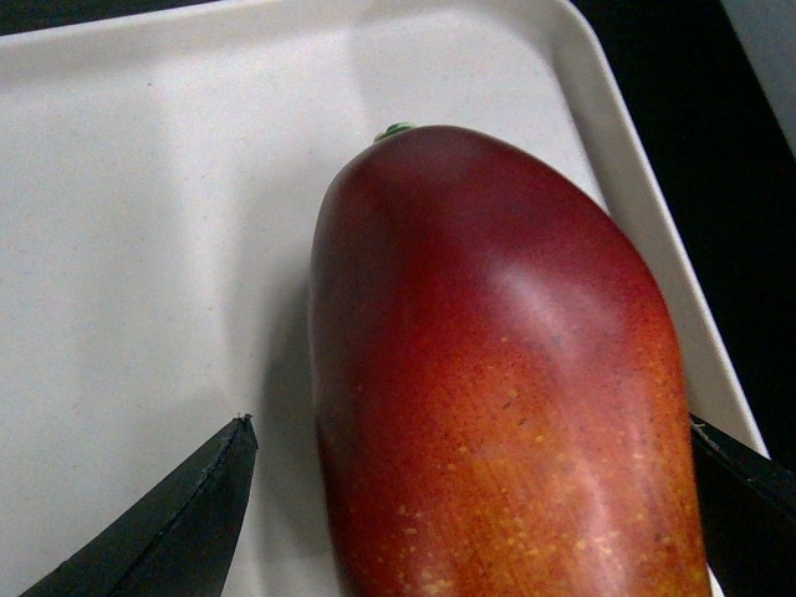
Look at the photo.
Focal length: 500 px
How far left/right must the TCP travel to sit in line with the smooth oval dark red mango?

Right 0.3 centimeters

